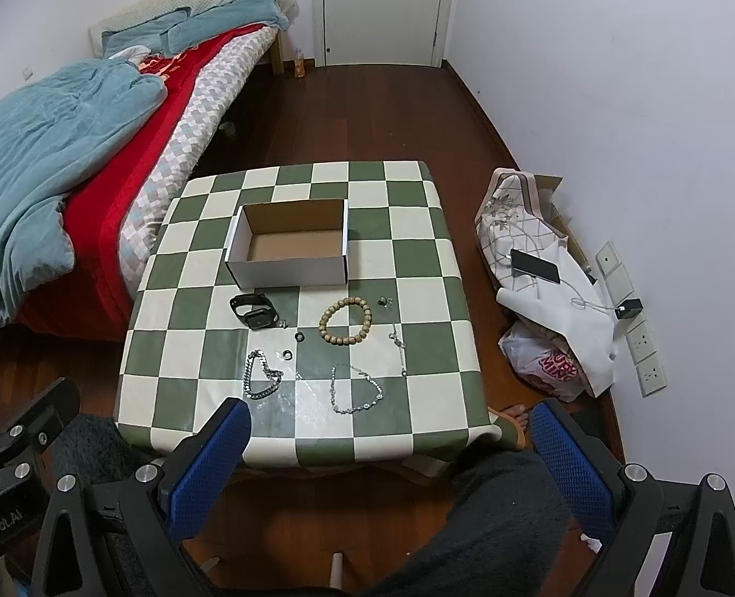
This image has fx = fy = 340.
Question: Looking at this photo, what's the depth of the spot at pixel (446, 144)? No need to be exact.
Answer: Roughly 146 centimeters from the viewpoint.

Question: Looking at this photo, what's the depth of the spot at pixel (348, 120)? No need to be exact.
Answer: Roughly 156 centimeters from the viewpoint.

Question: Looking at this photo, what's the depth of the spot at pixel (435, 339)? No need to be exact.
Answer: Roughly 47 centimeters from the viewpoint.

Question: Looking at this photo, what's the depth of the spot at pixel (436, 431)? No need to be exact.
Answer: Roughly 40 centimeters from the viewpoint.

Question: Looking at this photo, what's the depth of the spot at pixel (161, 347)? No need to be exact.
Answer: Roughly 45 centimeters from the viewpoint.

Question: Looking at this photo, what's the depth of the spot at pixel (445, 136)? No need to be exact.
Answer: Roughly 150 centimeters from the viewpoint.

